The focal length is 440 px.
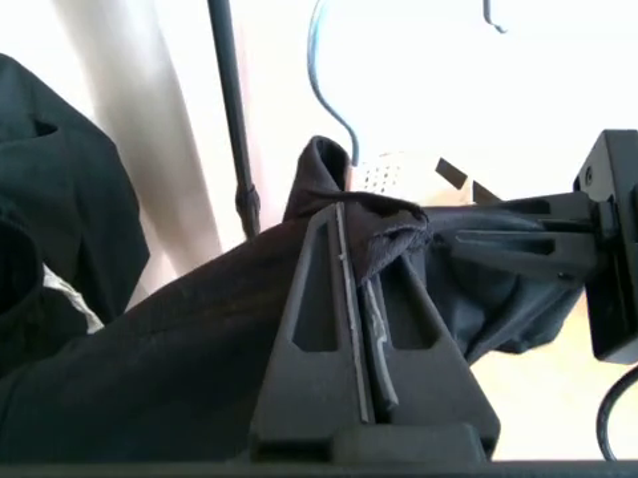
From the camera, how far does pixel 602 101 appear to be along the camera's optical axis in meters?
1.154

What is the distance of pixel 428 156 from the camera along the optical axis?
1.405m

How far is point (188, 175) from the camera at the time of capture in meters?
0.786

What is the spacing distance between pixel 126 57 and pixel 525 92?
1.184 m

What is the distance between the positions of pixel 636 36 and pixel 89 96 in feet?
3.852

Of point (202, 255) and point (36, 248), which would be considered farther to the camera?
point (202, 255)

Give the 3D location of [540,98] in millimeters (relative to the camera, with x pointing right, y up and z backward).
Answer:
(662, 421, -1291)

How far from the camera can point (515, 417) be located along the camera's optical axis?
1.253 m

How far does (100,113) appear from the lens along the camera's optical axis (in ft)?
1.937

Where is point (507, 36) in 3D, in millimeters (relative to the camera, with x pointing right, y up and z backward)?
(497, 538, -1141)

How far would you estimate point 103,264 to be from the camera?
530 mm

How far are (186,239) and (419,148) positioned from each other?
0.806 m

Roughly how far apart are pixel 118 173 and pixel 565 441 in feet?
4.384

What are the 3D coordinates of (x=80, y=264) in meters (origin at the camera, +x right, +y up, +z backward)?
(-0.278, -0.030, -0.497)

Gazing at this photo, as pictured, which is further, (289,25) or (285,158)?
(285,158)

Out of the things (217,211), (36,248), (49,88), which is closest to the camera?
(36,248)

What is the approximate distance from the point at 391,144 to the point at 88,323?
1.010m

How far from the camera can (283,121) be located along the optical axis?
87.5 cm

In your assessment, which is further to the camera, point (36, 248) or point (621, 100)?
point (621, 100)

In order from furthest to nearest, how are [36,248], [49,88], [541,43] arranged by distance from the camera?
[541,43]
[49,88]
[36,248]

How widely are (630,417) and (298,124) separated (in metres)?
1.274

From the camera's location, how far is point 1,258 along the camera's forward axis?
1.255 feet

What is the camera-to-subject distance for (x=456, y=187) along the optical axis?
4.474 feet
